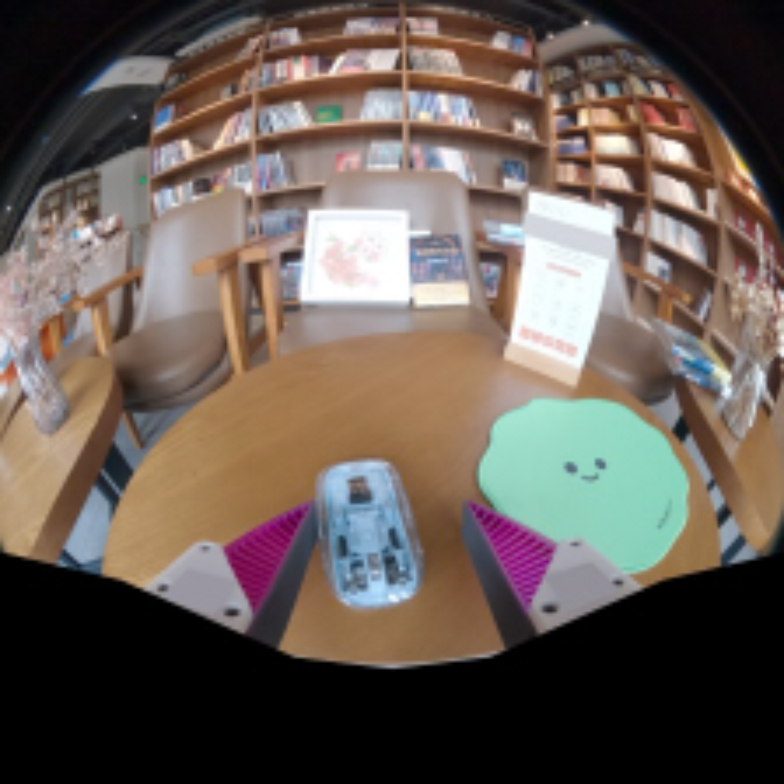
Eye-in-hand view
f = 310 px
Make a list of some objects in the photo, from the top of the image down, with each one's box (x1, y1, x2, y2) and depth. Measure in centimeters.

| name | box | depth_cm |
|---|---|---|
| brown leather chair | [276, 172, 504, 354] | 80.5 |
| brown leather chair | [77, 189, 252, 444] | 63.2 |
| white sign stand | [504, 192, 616, 385] | 27.2 |
| white picture frame | [301, 210, 410, 304] | 79.2 |
| dark blue book | [410, 234, 469, 308] | 79.0 |
| brown leather chair | [584, 259, 676, 406] | 65.6 |
| green mouse pad | [480, 399, 690, 574] | 22.3 |

